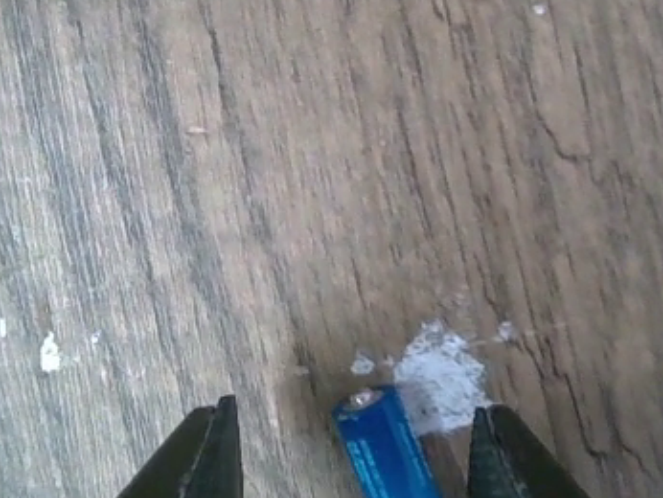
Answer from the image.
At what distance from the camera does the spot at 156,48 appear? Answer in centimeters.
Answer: 11.2 centimetres
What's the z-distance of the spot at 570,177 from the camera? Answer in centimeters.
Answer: 10.9 centimetres
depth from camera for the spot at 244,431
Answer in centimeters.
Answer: 11.8 centimetres
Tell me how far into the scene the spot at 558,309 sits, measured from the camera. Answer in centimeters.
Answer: 11.1 centimetres
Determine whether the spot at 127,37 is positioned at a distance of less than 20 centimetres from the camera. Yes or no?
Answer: Yes
